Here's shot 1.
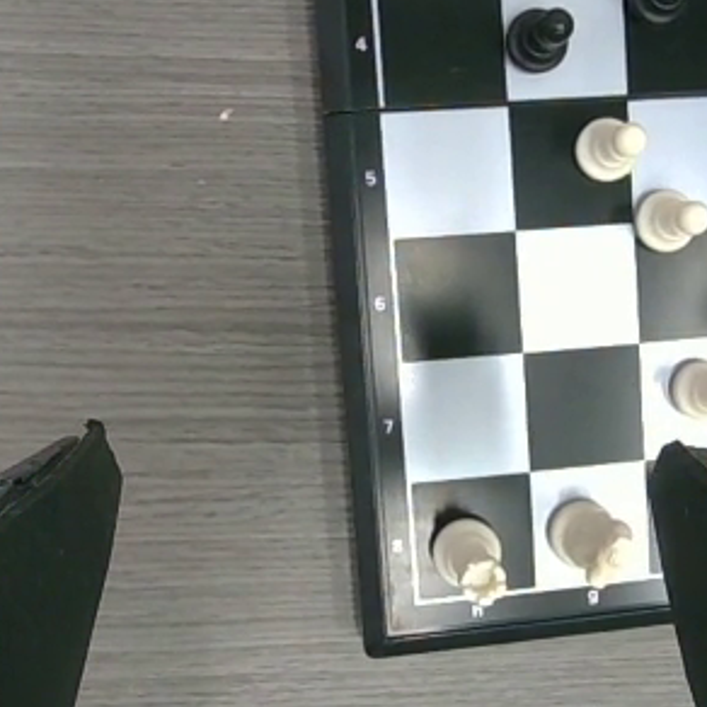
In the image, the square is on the right.
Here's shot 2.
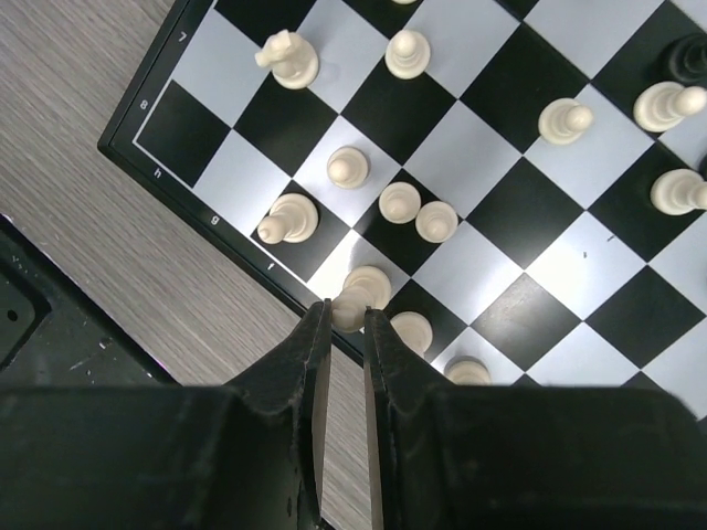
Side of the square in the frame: right.
